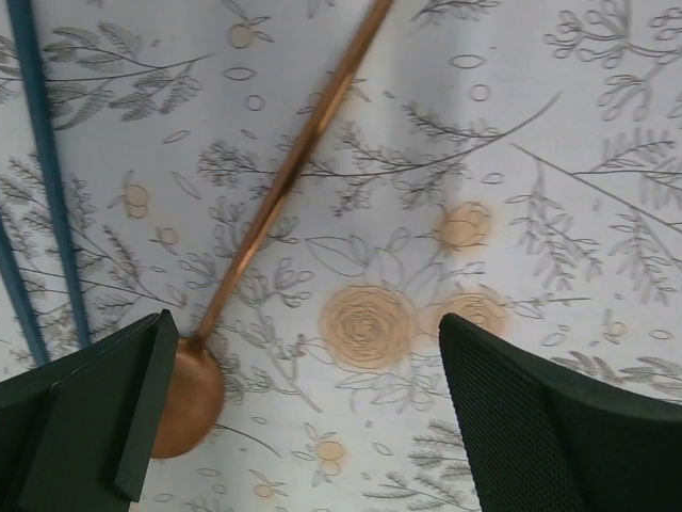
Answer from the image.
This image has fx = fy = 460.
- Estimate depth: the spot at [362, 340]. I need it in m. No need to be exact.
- The distance between the camera and the spot at [362, 340] comes out to 0.19 m.
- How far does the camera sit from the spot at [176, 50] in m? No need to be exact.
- The camera sees the spot at [176, 50] at a depth of 0.16 m.
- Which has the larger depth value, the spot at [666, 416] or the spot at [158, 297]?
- Checking the spot at [666, 416] against the spot at [158, 297], the farther from the camera turns out to be the spot at [158, 297].
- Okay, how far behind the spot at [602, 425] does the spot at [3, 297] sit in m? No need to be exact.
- The additional distance from the camera to the spot at [3, 297], beyond the spot at [602, 425], is 0.13 m.
